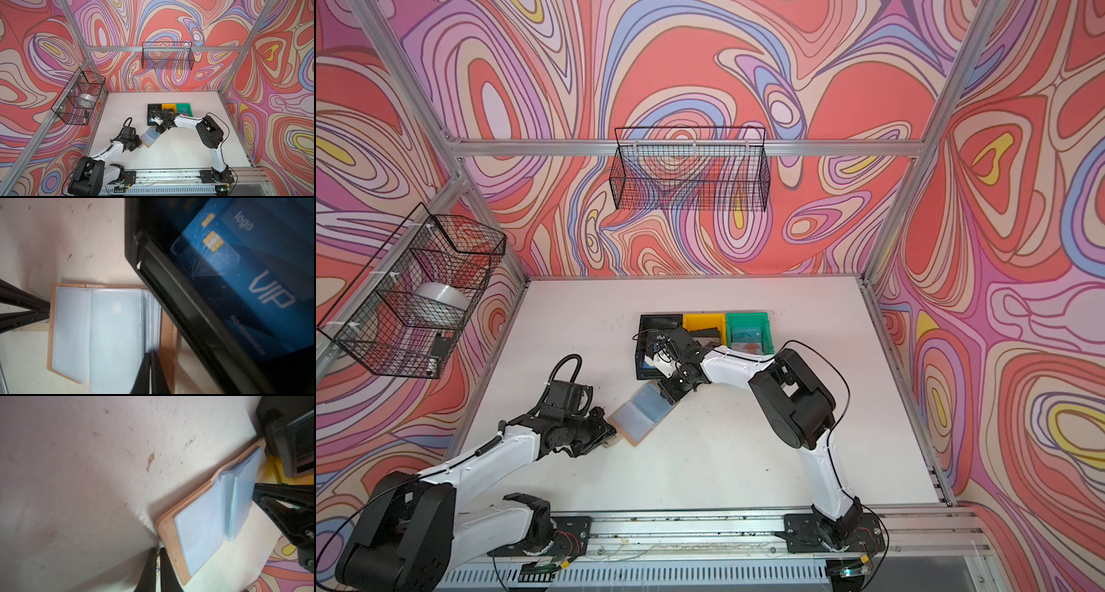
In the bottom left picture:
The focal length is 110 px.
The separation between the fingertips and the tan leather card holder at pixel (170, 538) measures 2.0cm.
